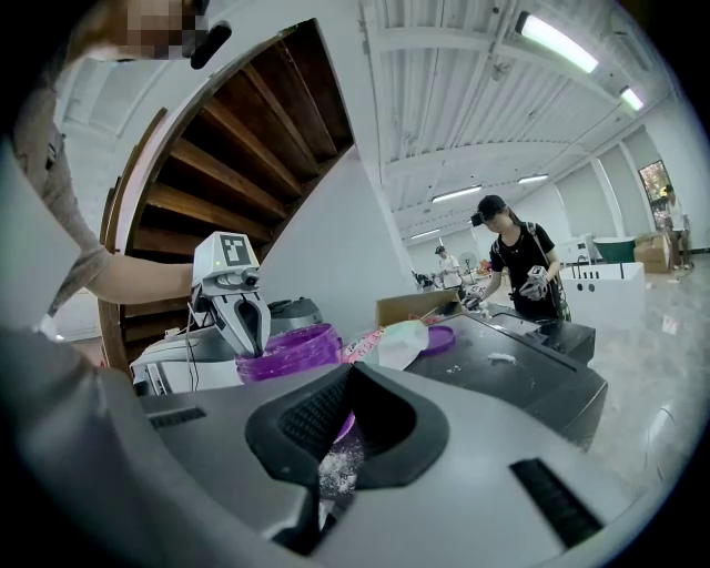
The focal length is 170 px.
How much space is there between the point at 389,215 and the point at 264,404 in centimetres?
209.6

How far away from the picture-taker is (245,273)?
236 mm

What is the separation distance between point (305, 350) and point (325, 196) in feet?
5.526

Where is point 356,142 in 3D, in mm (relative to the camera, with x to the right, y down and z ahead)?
(3, -1337, 1352)

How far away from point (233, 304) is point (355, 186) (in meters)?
1.686

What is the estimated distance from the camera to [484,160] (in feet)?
7.213

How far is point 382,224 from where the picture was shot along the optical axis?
61.56 inches

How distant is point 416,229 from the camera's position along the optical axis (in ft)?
13.063

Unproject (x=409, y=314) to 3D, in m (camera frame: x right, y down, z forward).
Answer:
(0.342, 0.217, 1.029)

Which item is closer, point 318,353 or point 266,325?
point 318,353

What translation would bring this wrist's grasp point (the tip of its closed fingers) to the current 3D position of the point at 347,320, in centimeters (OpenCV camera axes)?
(-7.6, 32.8, 147.8)

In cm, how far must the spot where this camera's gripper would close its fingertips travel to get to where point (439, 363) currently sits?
31.5

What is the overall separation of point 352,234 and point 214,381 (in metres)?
1.471

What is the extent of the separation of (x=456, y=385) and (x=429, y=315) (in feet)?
2.732

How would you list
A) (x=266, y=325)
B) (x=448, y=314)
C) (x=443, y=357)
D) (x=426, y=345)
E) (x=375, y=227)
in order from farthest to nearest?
(x=375, y=227) > (x=448, y=314) > (x=426, y=345) > (x=443, y=357) > (x=266, y=325)

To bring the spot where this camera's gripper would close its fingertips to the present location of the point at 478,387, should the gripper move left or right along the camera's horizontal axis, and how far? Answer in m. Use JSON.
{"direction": "right", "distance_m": 0.203}

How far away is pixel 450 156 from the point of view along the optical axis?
2004mm

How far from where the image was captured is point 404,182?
105.72 inches

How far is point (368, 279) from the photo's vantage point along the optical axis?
156.8 cm

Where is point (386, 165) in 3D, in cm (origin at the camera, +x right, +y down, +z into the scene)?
(43.0, -163.4, 209.3)

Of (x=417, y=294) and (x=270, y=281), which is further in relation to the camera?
(x=270, y=281)

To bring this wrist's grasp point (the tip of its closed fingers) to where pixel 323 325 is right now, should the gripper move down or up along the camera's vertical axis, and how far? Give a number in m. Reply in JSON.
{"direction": "down", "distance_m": 0.032}

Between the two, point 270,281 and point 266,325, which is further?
point 270,281

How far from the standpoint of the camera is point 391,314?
1.021 m

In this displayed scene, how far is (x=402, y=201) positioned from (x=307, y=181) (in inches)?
99.01

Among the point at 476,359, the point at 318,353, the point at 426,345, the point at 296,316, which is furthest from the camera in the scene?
the point at 296,316

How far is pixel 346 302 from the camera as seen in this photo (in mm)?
1580
